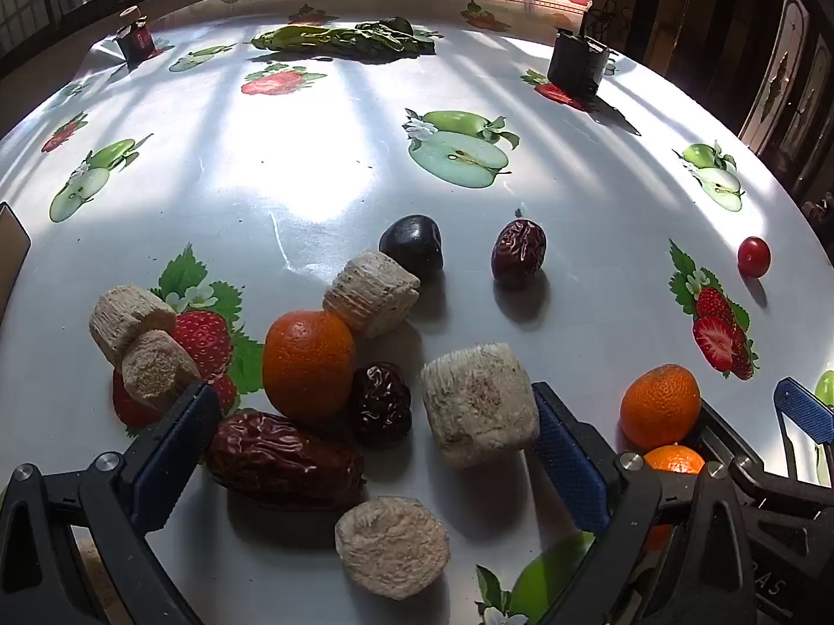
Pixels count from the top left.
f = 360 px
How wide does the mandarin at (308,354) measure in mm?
Approximately 25 mm.
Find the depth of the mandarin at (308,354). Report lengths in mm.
Approximately 92 mm.
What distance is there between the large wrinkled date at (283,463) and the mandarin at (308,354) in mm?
Approximately 30 mm.
